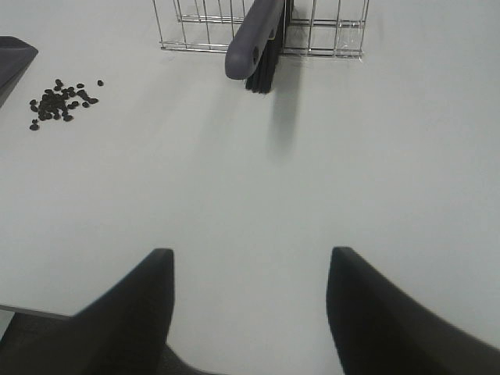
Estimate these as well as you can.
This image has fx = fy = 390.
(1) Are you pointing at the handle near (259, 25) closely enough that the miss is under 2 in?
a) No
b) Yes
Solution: a) No
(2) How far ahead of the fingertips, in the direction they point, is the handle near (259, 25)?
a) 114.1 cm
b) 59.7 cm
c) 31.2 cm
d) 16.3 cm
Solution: c) 31.2 cm
